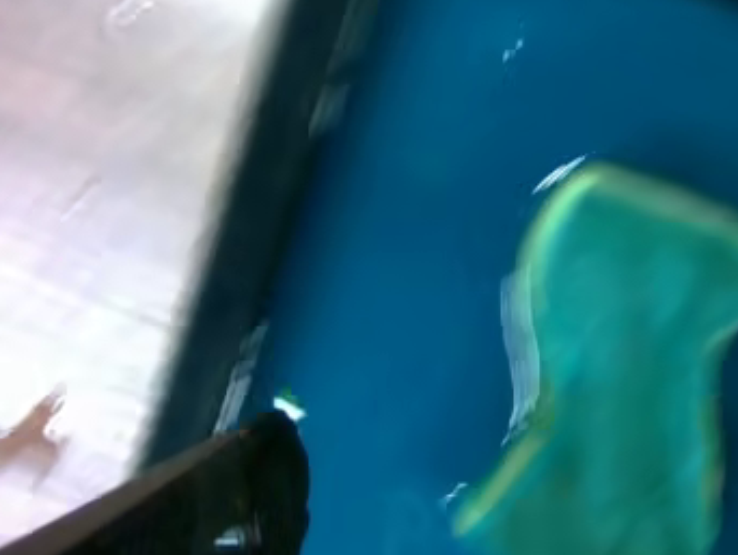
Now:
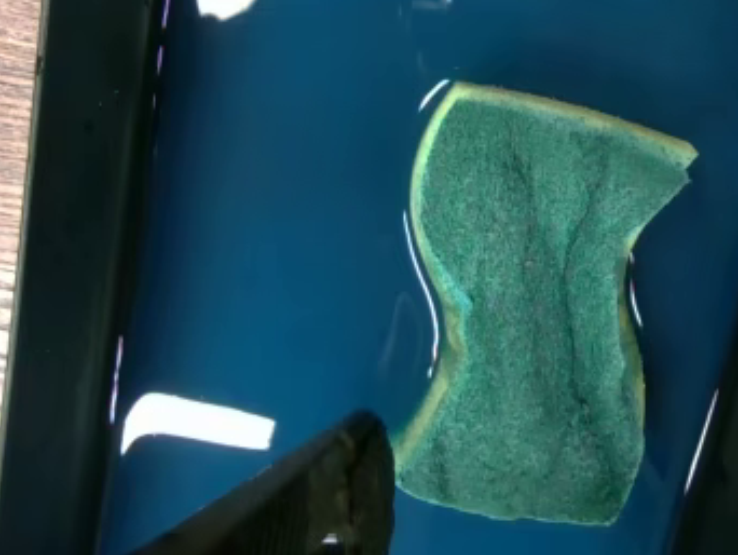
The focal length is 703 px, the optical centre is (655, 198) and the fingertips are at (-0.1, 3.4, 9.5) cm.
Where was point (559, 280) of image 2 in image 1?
[653, 366]
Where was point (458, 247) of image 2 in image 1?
[564, 322]
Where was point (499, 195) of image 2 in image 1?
[610, 278]
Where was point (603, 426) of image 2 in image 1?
[674, 513]
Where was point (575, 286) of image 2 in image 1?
[667, 373]
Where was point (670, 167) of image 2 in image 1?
out of view
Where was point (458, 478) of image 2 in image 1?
[529, 546]
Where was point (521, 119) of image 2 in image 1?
[642, 207]
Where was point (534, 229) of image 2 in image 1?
[637, 315]
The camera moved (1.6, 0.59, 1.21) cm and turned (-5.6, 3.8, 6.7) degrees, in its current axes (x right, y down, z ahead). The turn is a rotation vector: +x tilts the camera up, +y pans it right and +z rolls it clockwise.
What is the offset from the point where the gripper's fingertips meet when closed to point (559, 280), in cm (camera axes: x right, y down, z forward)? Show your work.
Match in image 1: (653, 366)
Lens distortion: small
Without the rotation = (653, 366) rotated by (5.6, -3.8, -6.7) degrees = (622, 297)
Disparity in x = 622 - 559 = 63 px
Pixels from centre = 622 - 655 = -33 px
Depth = (focal length × move right - pixels from centre × move ahead) / disparity = (703 × 1.6 - (-33) × 1.21) / 63 = (1124.8 - (-39.93)) / 63 = 1164.73 / 63 = 18.5 cm
Right of the camera = (x - centre x) × depth / focal length = (559 - 655) × 18.5 / 703 = -2.5 cm
Down from the camera = (y - centre y) × depth / focal length = (280 - 198) × 18.5 / 703 = 2.2 cm
From the fingertips = (right, down, depth) - fingertips = (-2.5, 2.2, 18.5) - (-0.1, 3.4, 9.5) = (-2.4, -1.2, 9.0) cm
Between the fingers? no
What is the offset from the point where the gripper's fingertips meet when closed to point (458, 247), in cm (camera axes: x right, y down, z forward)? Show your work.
Match in image 1: (564, 322)
Lens distortion: small
Without the rotation = (564, 322) rotated by (5.6, -3.8, -6.7) degrees = (529, 266)
Disparity in x = 529 - 458 = 71 px
Pixels from centre = 529 - 655 = -126 px
Depth = (focal length × move right - pixels from centre × move ahead) / disparity = (703 × 1.6 - (-126) × 1.21) / 71 = (1124.8 - (-152.46)) / 71 = 1277.26 / 71 = 18.0 cm
Right of the camera = (x - centre x) × depth / focal length = (458 - 655) × 18.0 / 703 = -5.0 cm
Down from the camera = (y - centre y) × depth / focal length = (247 - 198) × 18.0 / 703 = 1.3 cm
From the fingertips = (right, down, depth) - fingertips = (-5.0, 1.3, 18.0) - (-0.1, 3.4, 9.5) = (-4.9, -2.1, 8.5) cm
Between the fingers? no
